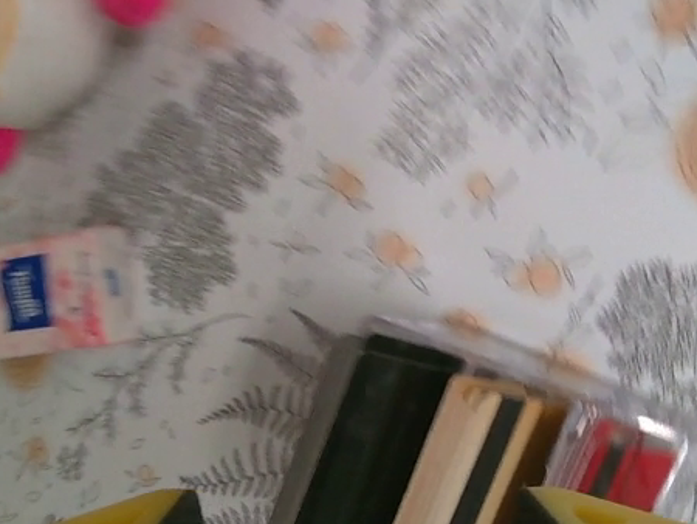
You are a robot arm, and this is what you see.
The camera sees the spot at pixel (349, 306) at a depth of 9.9 inches.
Looking through the camera, the spot at pixel (129, 379) is about 11.1 inches away.
Of the two, the spot at pixel (375, 180) and the spot at pixel (445, 484), the farther is the spot at pixel (375, 180).
